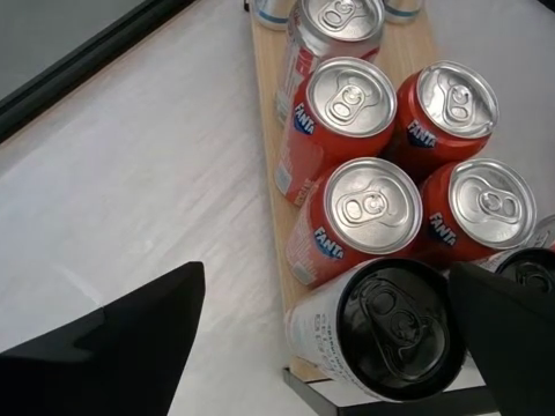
Reading the picture like a line of English text, which of the black-topped can at <371, 328> or the orange can at <479, 218> would you reach first? Return JSON. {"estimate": "the black-topped can"}
Scanning the image from left to right, is the orange can at <479, 218> passed before the red can at <340, 123>? Return JSON. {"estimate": "no"}
If objects in the photo were listed from top to bottom, which of the strawberry can at <359, 221> or the red can at <340, 123> would come earlier? Return JSON. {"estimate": "the red can"}
Reading the image from its top edge downward, does the red can at <340, 123> come before the orange can at <479, 218>? Return JSON. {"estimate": "yes"}
